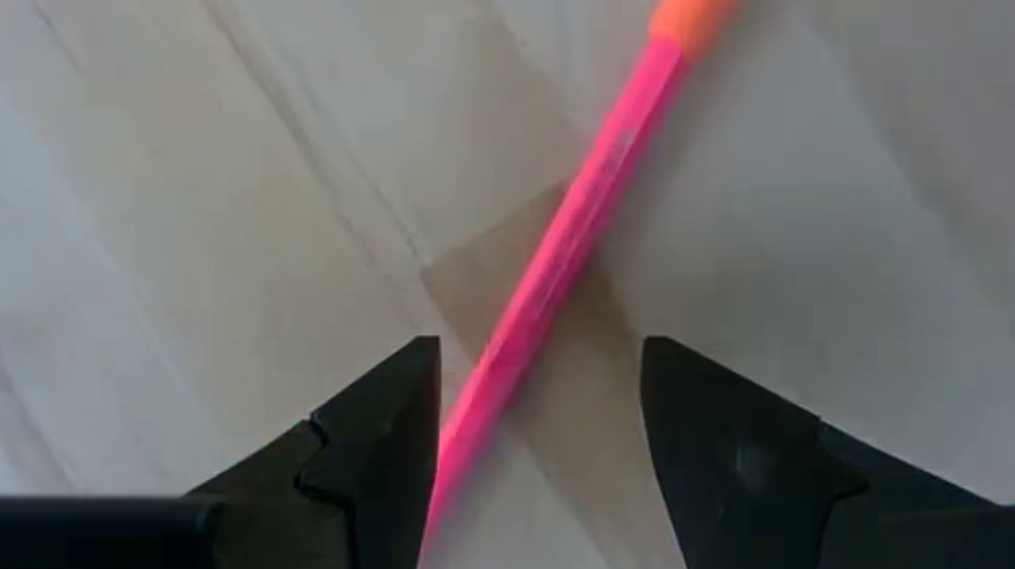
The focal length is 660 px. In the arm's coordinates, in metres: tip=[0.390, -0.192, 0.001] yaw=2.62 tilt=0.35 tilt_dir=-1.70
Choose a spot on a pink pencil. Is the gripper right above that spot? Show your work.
Pink pencil: pixel (592, 220)
Going straight down, the gripper lands at: (556, 359)
Error right in the picture ~ 0.007 m
Error up in the picture ~ 0.025 m
Picture right, in the arm's axes = (cos(yaw), sin(yaw)) = (cos(2.62), sin(2.62)) = (-0.867, 0.498)
Picture up, in the arm's axes = (-sin(yaw), cos(yaw)) = (-0.498, -0.867)
Move = error right * picture right + error up * picture up = 0.007 * (-0.867, 0.498) + 0.025 * (-0.498, -0.867) = (-0.019, -0.018) m
Target = tip + move = (0.390, -0.192) + (-0.019, -0.018) = (0.371, -0.210) m
Distance to move = sqrt((-0.019)**2 + (-0.018)**2) = 0.026 m
Lined up (within 0.02 m)? 0.026 >= 0.02, so no
